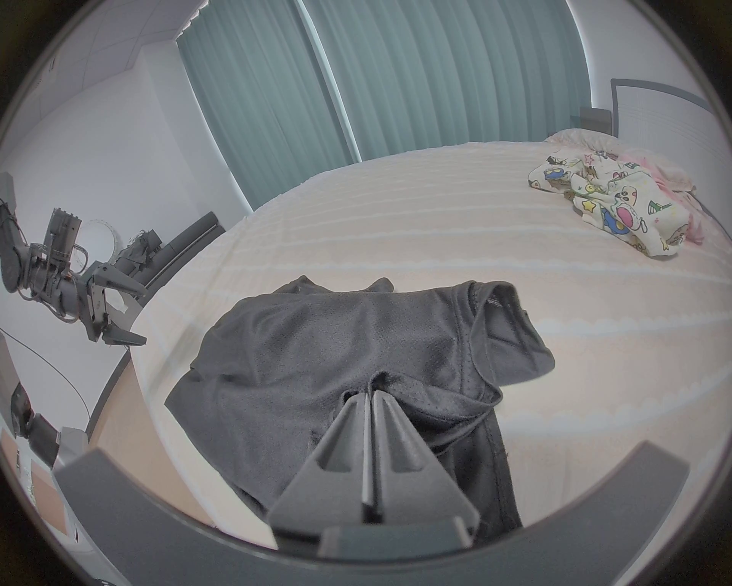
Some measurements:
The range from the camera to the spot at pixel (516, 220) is 22.9 centimeters.
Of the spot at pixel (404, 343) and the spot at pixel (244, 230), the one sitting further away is the spot at pixel (244, 230).
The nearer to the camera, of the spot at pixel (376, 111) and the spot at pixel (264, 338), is the spot at pixel (264, 338).
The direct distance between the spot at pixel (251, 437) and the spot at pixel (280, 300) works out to 14.8 centimeters.
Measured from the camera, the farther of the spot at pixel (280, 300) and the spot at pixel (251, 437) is the spot at pixel (280, 300).
